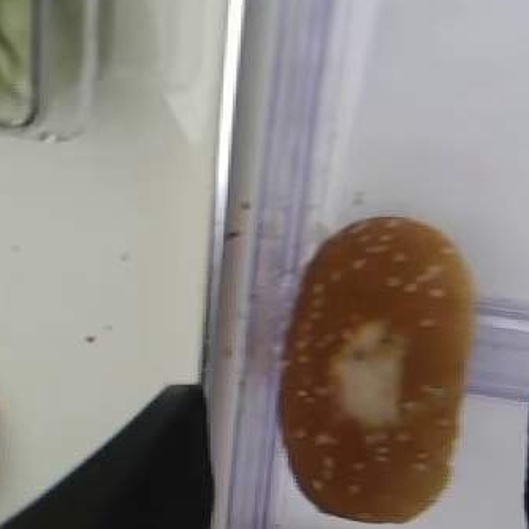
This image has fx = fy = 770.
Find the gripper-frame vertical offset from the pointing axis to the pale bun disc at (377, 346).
down 0.023 m

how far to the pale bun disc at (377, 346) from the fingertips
0.075 m

